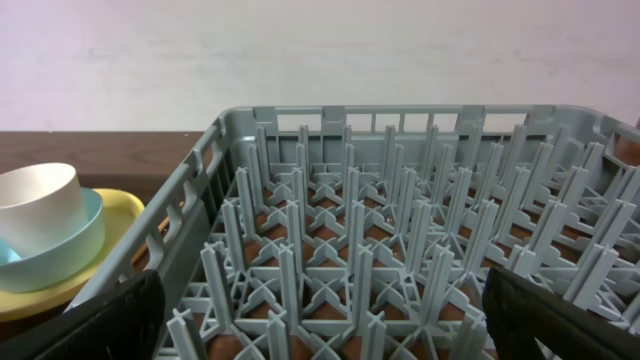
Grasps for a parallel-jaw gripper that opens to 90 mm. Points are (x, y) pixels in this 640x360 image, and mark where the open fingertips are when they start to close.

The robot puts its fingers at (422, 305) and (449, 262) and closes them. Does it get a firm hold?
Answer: Yes

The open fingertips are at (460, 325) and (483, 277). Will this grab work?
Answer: No

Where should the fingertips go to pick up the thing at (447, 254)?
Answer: [[408, 266], [468, 300]]

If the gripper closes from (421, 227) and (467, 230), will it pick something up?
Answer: No

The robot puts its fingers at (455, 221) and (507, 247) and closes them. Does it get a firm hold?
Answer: Yes

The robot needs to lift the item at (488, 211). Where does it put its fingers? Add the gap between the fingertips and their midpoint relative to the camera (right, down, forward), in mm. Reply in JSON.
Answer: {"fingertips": [[467, 225], [496, 240]], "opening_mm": 27, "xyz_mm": [139, 46, 274]}

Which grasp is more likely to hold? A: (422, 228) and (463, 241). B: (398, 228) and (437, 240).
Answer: B

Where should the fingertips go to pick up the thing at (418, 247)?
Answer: [[397, 229], [438, 240]]

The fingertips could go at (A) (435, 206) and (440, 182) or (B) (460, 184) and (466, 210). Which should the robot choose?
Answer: B

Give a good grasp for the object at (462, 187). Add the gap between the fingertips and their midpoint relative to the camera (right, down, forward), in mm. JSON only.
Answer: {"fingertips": [[431, 186], [490, 208]], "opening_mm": 60, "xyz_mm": [143, 18, 326]}

